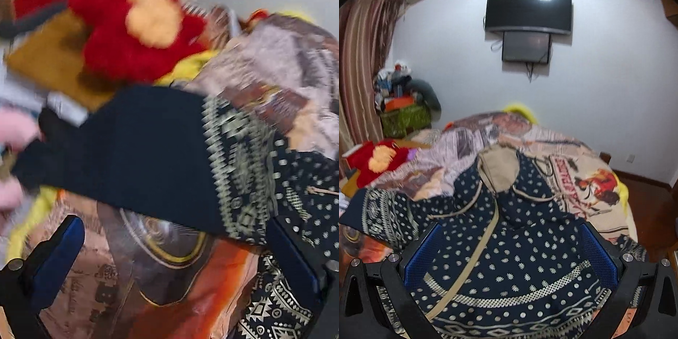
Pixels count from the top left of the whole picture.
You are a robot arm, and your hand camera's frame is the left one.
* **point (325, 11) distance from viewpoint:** 826 millimetres.
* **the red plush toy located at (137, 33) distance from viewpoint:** 314 millimetres.
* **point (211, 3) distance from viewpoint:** 1162 millimetres.
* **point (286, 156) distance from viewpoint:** 266 millimetres.
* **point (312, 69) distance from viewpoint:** 434 millimetres.
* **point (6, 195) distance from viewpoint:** 279 millimetres.
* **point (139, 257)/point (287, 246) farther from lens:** Point (139, 257).
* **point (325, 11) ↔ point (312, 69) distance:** 971 millimetres.
